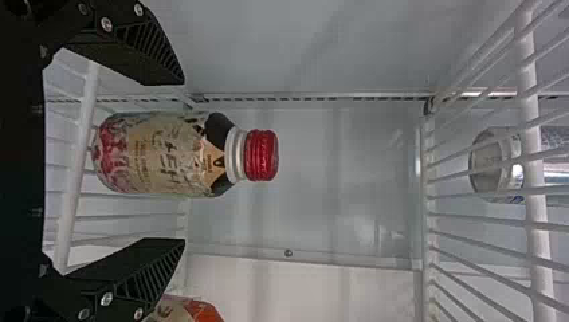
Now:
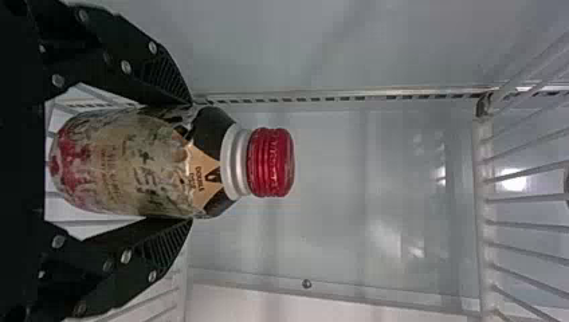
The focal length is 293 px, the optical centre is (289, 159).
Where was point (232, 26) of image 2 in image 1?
[231, 43]
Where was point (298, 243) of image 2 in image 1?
[281, 219]
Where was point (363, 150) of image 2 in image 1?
[335, 142]
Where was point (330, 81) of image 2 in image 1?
[308, 85]
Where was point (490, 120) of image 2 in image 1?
[433, 117]
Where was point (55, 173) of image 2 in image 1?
[96, 158]
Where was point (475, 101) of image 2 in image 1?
[423, 102]
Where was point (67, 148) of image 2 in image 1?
[107, 139]
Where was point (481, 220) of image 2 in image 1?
[424, 196]
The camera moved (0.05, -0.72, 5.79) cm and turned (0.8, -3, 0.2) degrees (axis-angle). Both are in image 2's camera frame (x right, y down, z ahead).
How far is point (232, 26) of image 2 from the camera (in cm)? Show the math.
In image 1: (231, 43)
Lens distortion: small
With the camera's turn undone = (231, 43) rotated by (-0.8, 3, -0.2) degrees = (247, 49)
Disparity in y = 49 - 26 = 23 px
Pixels from centre = 49 - 159 = -110 px
Depth = (focal length · move down - pixels from centre · move ahead) / disparity = (293 · (-0.72) - (-110) · 5.79) / 23 = (-210.96 - (-636.9)) / 23 = 425.94 / 23 = 18.5 cm
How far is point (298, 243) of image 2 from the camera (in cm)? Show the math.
In image 1: (281, 219)
Lens distortion: small
With the camera's turn undone = (281, 219) rotated by (-0.8, 3, -0.2) degrees = (297, 223)
Disparity in y = 223 - 243 = -20 px
Pixels from centre = 223 - 159 = 64 px
Depth = (focal length · move down - pixels from centre · move ahead) / disparity = (293 · (-0.72) - 64 · 5.79) / (-20) = (-210.96 - 370.56) / (-20) = -581.52 / (-20) = 29.1 cm
